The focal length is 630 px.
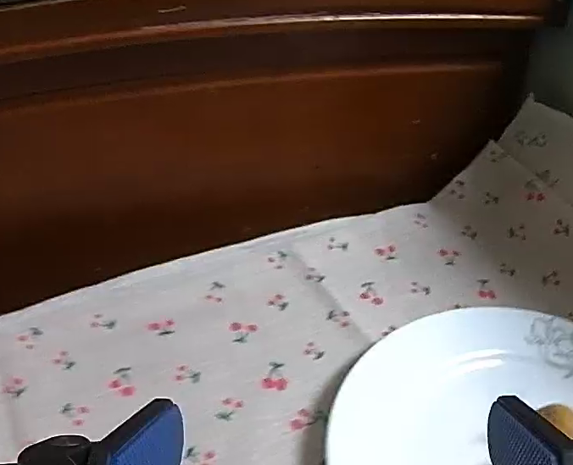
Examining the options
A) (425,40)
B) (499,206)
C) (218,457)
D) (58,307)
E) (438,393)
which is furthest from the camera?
(499,206)

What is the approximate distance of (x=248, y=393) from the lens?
0.306 m

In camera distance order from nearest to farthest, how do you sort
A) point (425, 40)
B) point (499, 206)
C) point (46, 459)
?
point (46, 459), point (425, 40), point (499, 206)

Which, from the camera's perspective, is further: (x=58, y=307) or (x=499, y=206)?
(x=499, y=206)

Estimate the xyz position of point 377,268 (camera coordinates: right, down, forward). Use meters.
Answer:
(0.056, 0.022, 0.389)

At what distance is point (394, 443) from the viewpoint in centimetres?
28.0

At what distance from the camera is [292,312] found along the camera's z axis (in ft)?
1.164

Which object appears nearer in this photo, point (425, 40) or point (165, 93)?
point (165, 93)

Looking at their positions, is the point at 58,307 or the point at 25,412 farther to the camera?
the point at 58,307

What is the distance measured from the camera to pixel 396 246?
407mm

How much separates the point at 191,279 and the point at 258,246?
50mm

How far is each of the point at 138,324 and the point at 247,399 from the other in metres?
0.076

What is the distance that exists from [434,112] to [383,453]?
0.242 m

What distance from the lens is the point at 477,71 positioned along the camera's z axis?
412mm

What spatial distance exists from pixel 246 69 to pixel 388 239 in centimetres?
14.4

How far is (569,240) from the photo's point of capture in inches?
15.02

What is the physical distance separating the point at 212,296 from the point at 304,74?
0.140 m

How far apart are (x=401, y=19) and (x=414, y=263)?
15.3 centimetres

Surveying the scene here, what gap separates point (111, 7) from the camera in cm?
28.7

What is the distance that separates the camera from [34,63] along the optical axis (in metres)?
0.302

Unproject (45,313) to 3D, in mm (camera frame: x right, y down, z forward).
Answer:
(-134, 44, 332)

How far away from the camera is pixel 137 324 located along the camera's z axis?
0.334 meters

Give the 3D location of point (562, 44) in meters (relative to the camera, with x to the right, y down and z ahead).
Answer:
(0.192, -0.135, 0.404)
